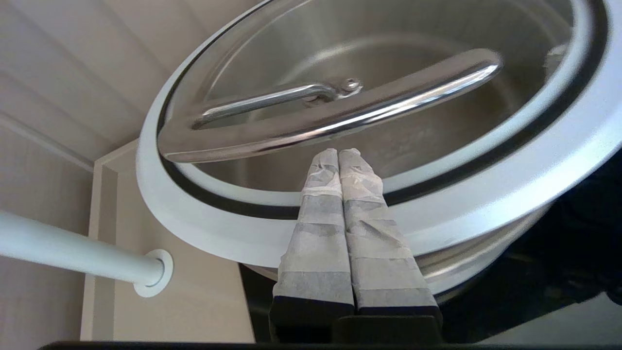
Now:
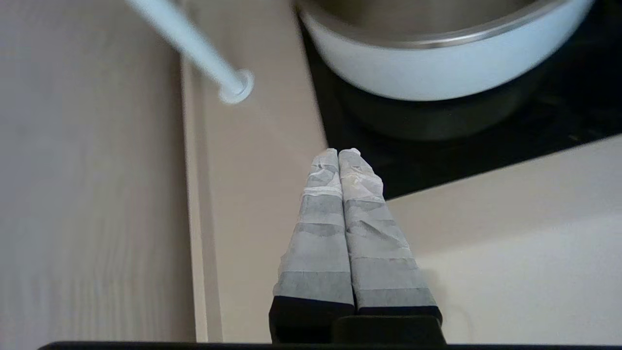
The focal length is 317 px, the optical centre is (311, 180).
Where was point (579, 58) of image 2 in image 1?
[541, 235]
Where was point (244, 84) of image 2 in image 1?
[161, 273]
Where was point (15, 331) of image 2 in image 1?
out of view
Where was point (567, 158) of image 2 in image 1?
out of view
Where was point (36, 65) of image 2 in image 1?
out of view
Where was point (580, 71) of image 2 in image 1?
[548, 254]
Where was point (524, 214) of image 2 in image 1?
out of view
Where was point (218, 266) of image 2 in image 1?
out of view
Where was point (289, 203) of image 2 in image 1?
out of view
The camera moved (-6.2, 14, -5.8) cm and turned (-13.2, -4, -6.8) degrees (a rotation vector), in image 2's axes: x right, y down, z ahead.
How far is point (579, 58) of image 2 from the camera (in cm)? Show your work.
Match in image 1: (541, 235)
Lens distortion: small
With the camera's turn undone = (541, 235) rotated by (13.2, 4, 6.8) degrees = (566, 191)
Parallax in y = 191 - 58 = 133 px
Pixels from centre = 191 - 180 = 11 px
Depth = (focal length × move down - pixels from centre × move ahead) / parallax = (317 × 14 - 11 × (-5.8)) / 133 = (4438 - (-63.8)) / 133 = 4501.8 / 133 = 33.8 cm
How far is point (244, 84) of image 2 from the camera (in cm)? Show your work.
Match in image 1: (161, 273)
Lens distortion: small
With the camera's turn undone = (161, 273) rotated by (13.2, 4, 6.8) degrees = (187, 180)
Parallax in y = 180 - 84 = 96 px
Pixels from centre = 180 - 180 = 0 px
Depth = (focal length × move down - pixels from centre × move ahead) / parallax = (317 × 14 - 0 × (-5.8)) / 96 = (4438 - 0) / 96 = 4438 / 96 = 46.2 cm
